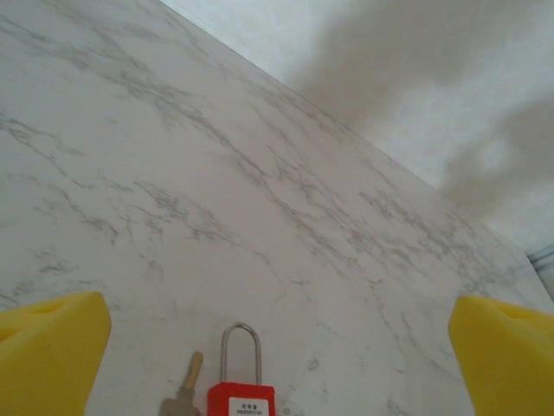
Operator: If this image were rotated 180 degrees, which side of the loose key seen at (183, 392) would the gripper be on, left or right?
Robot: left
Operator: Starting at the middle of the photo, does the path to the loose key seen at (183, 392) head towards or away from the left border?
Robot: towards
